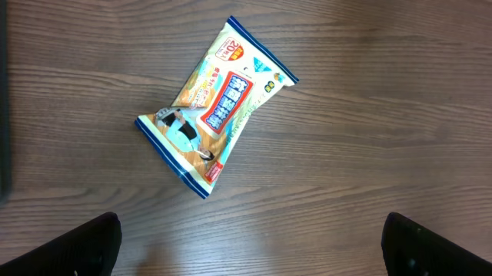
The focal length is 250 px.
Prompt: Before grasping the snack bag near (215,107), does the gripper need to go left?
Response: Yes.

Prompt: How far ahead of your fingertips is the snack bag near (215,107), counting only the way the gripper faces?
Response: 262mm.

